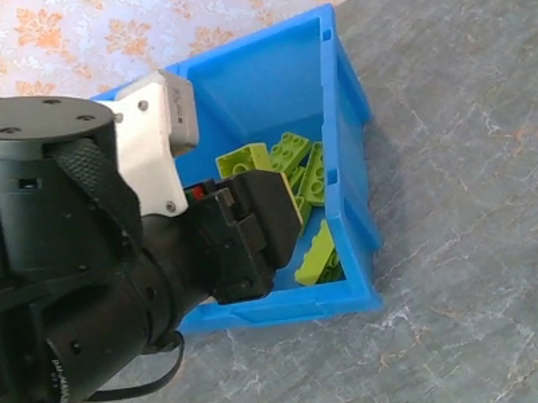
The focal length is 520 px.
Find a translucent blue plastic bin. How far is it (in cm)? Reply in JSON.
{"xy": [284, 76], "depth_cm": 49.0}
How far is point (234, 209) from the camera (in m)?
0.274
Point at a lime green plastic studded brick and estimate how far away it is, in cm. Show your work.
Pixel: (252, 157)
Opposite edges: (218, 164), (268, 155)
Size in pixels = √((268 - 218)² + (164 - 155)²) = 51 px
True size ≈ 4.7 cm
Depth = focal length × true size / size in pixels = 520 × 4.7 / 51 = 47.9 cm
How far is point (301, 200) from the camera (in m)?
0.474
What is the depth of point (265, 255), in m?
0.290
